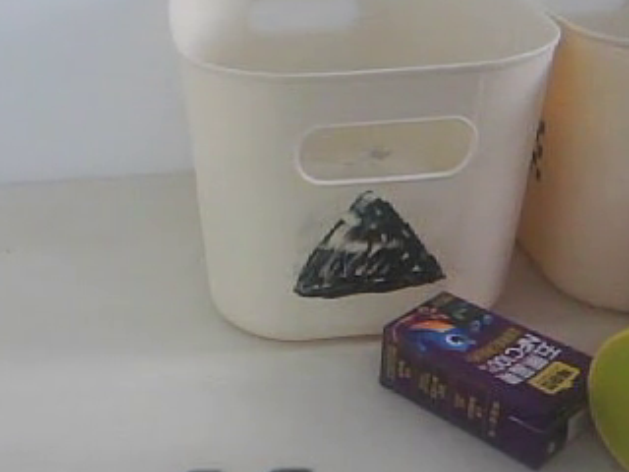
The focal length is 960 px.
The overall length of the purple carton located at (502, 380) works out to 9.4 centimeters.
